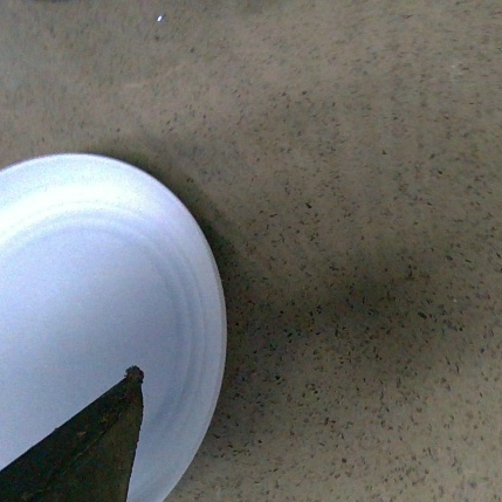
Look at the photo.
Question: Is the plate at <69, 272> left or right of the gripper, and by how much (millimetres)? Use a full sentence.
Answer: To be in line with the plate at <69, 272>, the fingertips should slide 141 millimetres left.

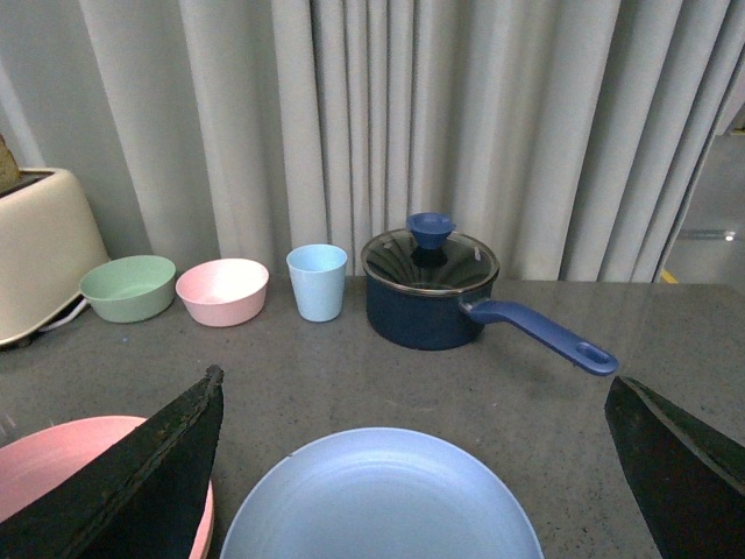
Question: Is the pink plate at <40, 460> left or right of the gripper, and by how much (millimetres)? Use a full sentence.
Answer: To be in line with the pink plate at <40, 460>, the fingertips should slide 285 millimetres left.

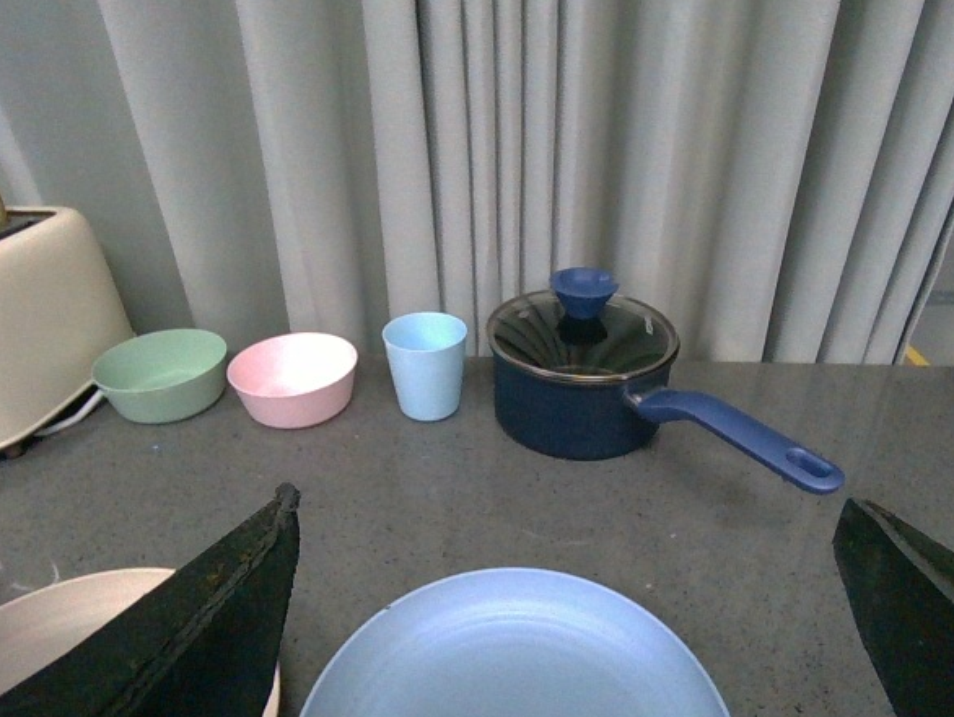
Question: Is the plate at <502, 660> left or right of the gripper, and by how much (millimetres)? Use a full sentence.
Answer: To be in line with the plate at <502, 660>, the fingertips should slide 12 millimetres left.

